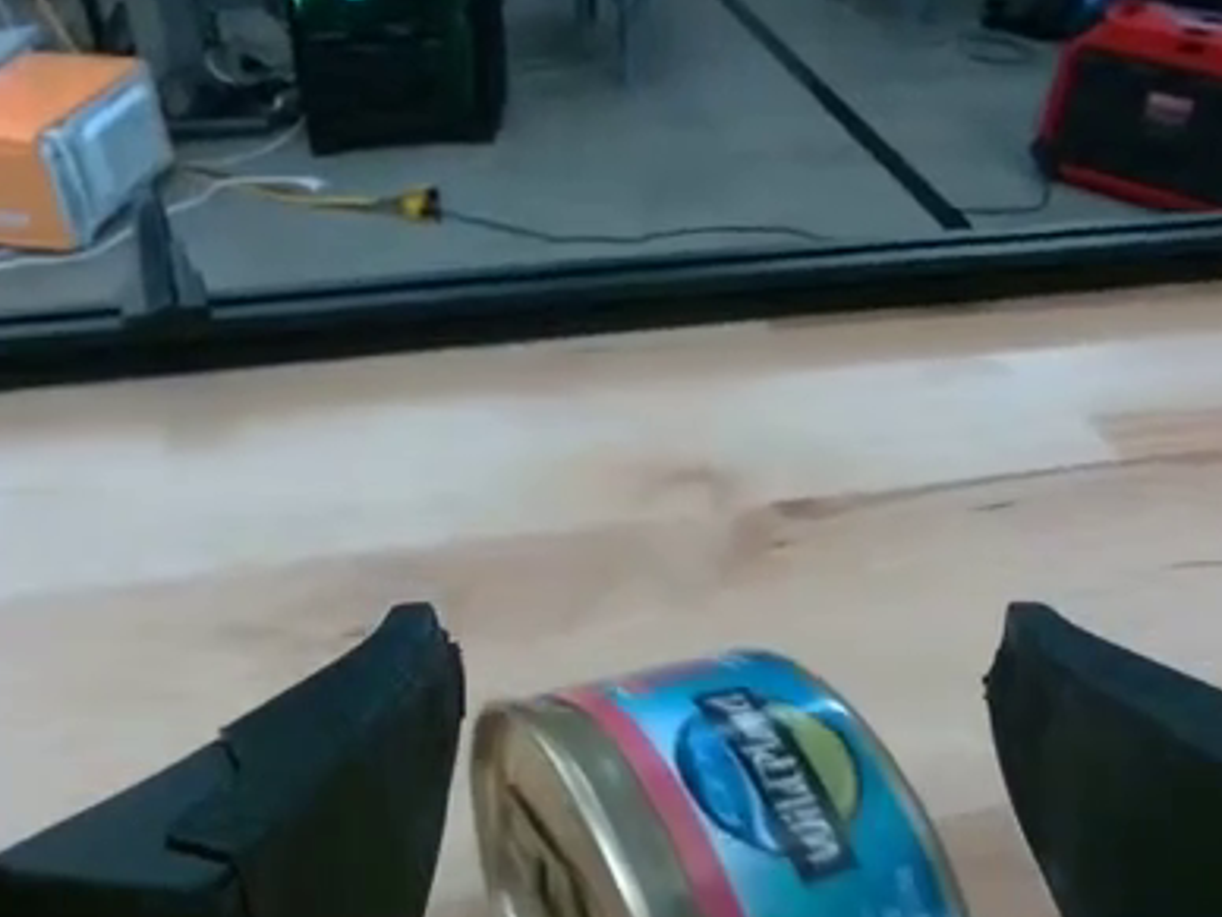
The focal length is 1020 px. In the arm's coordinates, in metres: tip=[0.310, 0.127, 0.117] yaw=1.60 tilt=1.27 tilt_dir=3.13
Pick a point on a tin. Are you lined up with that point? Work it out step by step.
Tin: at (729, 855)
Going straight down, the gripper lands at: (681, 814)
Error right in the picture ≈ 0.006 m
Error up in the picture ≈ -0.005 m
Picture right, in the arm's axes = (cos(yaw), sin(yaw)) = (cos(1.60), sin(1.60)) = (-0.029, 1.000)
Picture up, in the arm's axes = (-sin(yaw), cos(yaw)) = (-1.000, -0.029)
Move = error right × picture right + error up × picture up = 0.006 × (-0.029, 1.000) + (-0.005) × (-1.000, -0.029) = (0.005, 0.006) m
Target = tip + move = (0.310, 0.127) + (0.005, 0.006) = (0.315, 0.133) m
Length of the move = √(0.005² + 0.006²) = 0.008 m
Lined up (within 0.02 m)? 0.008 < 0.02, so yes
